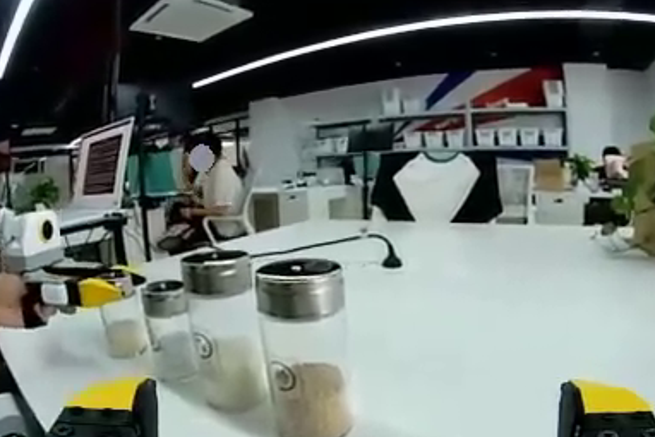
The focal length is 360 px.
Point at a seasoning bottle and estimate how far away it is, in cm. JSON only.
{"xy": [299, 292], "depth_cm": 19.1}
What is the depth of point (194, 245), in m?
2.189
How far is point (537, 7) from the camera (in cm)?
310.9
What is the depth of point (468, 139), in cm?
497.1
